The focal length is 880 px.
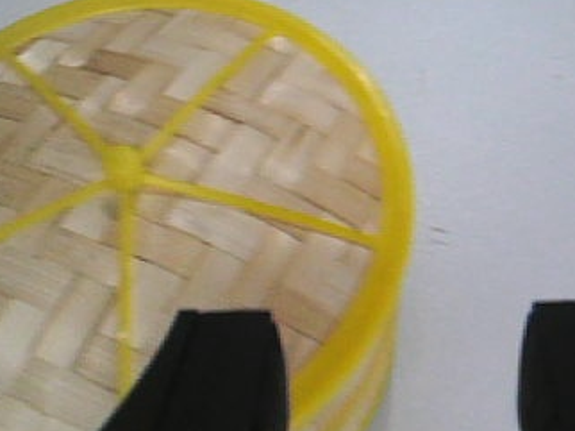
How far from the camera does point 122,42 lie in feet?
1.23

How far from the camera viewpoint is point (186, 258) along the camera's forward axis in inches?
13.01

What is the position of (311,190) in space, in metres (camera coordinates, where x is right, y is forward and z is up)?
(0.009, 0.346, 0.010)

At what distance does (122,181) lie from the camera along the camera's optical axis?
0.34 metres

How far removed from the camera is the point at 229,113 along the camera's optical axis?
0.36 m

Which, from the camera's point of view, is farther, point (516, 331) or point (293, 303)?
point (516, 331)

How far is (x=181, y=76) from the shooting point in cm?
36.4

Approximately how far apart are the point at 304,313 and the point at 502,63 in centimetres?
28.3

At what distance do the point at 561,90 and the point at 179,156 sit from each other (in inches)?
11.32

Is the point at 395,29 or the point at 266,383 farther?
the point at 395,29

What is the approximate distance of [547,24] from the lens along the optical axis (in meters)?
0.56

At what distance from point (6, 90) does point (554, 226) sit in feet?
0.97

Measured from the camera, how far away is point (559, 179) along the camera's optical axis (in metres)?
0.50

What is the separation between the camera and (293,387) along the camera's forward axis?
321mm

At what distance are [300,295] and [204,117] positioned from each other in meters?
0.08

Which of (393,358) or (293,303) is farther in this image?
(393,358)

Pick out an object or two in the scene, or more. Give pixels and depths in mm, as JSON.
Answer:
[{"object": "lid", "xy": [120, 204], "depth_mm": 335}]

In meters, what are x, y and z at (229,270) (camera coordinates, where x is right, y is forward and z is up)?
(-0.021, 0.330, -0.020)
